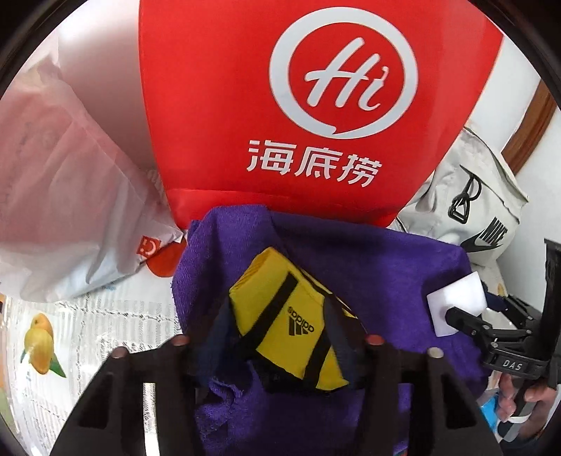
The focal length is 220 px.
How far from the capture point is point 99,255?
11.8 centimetres

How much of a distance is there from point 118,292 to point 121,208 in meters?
0.07

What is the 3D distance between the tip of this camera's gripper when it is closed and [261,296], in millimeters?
11

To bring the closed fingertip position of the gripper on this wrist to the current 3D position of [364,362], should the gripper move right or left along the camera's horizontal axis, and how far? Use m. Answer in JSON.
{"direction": "right", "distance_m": 0.034}

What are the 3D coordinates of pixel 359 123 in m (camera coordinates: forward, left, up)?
(0.109, -0.050, 0.073)

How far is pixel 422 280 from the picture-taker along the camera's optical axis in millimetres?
213

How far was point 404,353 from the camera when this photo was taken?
6.9 cm

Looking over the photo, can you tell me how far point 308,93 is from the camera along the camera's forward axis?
93 millimetres

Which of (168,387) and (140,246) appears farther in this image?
(140,246)

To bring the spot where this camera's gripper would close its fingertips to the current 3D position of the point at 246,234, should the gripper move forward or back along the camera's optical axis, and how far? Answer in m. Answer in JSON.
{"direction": "forward", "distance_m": 0.039}

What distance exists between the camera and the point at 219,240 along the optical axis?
16.6 cm

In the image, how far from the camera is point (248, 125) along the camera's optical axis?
0.362 feet

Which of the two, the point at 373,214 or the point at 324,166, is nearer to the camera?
the point at 324,166

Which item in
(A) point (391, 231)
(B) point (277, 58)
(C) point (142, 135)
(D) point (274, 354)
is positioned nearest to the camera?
(B) point (277, 58)

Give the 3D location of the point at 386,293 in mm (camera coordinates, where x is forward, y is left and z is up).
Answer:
(197, -113, -51)

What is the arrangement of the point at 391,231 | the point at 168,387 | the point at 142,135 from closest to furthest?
the point at 168,387, the point at 142,135, the point at 391,231

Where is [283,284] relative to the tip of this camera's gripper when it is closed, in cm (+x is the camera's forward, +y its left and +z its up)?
(0.5, -0.4, 0.9)

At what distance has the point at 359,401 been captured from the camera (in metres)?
0.14

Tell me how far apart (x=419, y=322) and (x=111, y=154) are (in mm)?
318

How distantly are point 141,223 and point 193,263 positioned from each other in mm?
72

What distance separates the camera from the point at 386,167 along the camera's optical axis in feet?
0.46

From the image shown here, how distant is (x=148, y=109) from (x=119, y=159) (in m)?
0.05

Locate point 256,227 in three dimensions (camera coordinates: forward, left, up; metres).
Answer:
(0.170, 0.016, 0.013)

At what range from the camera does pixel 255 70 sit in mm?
81

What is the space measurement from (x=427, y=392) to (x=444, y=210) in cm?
23.5

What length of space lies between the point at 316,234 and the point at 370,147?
90mm

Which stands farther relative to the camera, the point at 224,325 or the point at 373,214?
the point at 373,214
